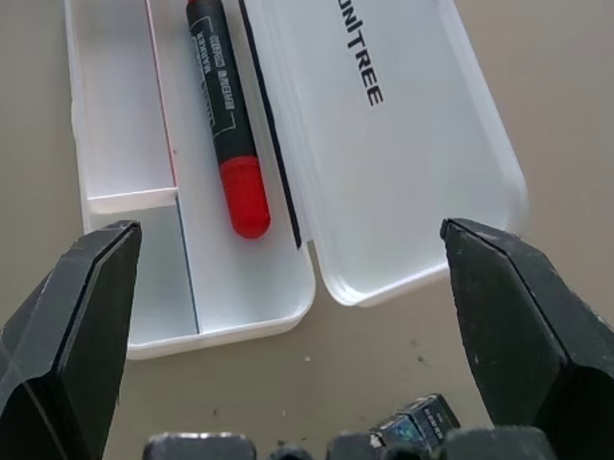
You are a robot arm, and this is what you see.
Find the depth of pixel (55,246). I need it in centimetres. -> 20.6 centimetres
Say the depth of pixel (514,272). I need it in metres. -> 0.097 metres
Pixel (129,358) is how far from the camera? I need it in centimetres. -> 19.8 centimetres
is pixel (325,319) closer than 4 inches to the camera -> no
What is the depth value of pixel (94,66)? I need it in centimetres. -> 23.5 centimetres
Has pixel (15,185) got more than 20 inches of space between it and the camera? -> no
